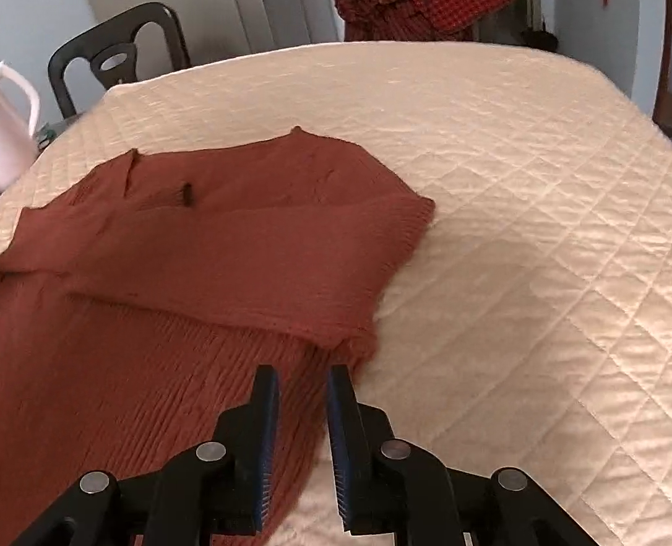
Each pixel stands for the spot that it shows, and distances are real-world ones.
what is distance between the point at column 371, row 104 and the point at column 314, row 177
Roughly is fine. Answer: 15 centimetres.
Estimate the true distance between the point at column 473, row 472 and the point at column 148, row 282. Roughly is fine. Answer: 20 centimetres.
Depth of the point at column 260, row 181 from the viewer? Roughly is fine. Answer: 26 centimetres.
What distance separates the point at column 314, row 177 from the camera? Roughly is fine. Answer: 25 centimetres.
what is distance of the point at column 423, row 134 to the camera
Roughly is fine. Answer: 29 centimetres.
